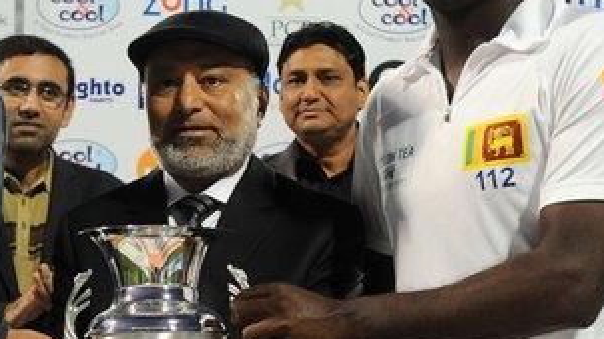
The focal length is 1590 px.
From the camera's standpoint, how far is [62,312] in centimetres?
279

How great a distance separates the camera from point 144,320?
2.39 meters

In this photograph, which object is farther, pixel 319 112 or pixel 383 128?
pixel 319 112

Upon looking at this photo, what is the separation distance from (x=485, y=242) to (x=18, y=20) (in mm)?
4376

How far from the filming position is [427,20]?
650 cm

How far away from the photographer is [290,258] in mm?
2808

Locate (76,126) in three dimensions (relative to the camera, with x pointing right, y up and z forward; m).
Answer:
(-0.91, 0.17, 6.37)

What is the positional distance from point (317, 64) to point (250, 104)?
8.33ft

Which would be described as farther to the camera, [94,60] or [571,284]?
[94,60]

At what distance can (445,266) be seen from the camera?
97.9 inches

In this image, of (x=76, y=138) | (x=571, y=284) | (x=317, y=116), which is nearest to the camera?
(x=571, y=284)

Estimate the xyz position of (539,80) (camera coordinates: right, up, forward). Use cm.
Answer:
(36, 14, 247)

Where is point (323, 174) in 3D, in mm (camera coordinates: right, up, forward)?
(68, -16, 4997)

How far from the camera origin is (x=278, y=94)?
21.0ft

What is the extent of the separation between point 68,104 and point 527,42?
305 cm

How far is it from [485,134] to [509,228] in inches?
5.9

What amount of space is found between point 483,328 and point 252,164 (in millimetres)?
790

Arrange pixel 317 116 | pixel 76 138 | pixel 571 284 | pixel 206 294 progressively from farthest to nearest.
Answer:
pixel 76 138
pixel 317 116
pixel 206 294
pixel 571 284

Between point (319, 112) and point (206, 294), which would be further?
point (319, 112)

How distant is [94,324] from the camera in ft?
8.02

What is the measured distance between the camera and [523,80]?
249 cm

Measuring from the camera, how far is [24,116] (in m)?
5.07

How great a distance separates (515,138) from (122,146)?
4104 millimetres
